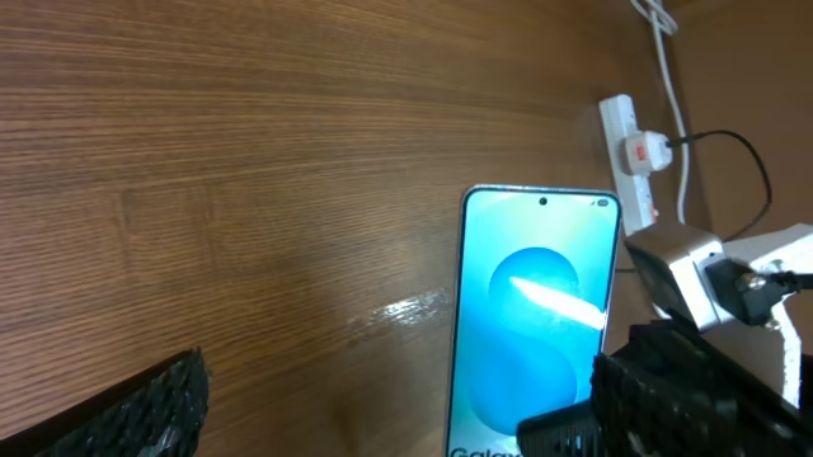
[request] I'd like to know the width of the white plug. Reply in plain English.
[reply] To fit around the white plug, the fingers should spread 0.055 metres.
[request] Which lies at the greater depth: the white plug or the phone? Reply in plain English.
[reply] Between the white plug and the phone, the one lying at greater depth is the white plug.
